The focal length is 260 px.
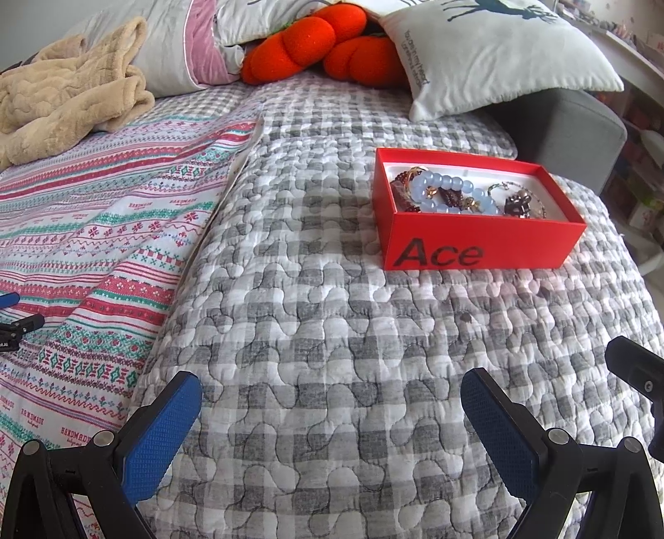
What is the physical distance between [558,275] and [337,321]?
212 millimetres

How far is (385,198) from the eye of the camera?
0.217 meters

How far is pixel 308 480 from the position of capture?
0.446ft

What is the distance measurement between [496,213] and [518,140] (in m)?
0.336

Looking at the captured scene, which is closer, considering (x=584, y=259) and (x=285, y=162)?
(x=584, y=259)

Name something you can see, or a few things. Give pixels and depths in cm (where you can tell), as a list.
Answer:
- pale blue bead bracelet [445, 187]
- beige fleece [71, 100]
- orange plush [316, 45]: 54.2 cm
- striped patterned cover [91, 232]: 33.5 cm

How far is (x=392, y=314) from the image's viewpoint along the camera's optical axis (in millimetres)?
207

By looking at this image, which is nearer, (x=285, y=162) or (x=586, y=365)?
(x=586, y=365)

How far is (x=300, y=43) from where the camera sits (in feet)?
1.737

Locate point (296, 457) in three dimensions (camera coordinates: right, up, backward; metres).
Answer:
(-0.020, -0.096, -0.144)

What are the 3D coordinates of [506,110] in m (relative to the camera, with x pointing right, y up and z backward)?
(0.328, 0.317, -0.442)

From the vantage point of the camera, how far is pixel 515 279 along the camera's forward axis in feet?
0.745

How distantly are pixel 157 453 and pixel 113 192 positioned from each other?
1.622 feet

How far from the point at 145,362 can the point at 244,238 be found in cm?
13.7

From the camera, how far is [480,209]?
8.88 inches

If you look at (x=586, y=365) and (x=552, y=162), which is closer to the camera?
(x=586, y=365)

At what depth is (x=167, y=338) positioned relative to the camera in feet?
0.688

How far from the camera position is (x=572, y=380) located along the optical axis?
165 millimetres
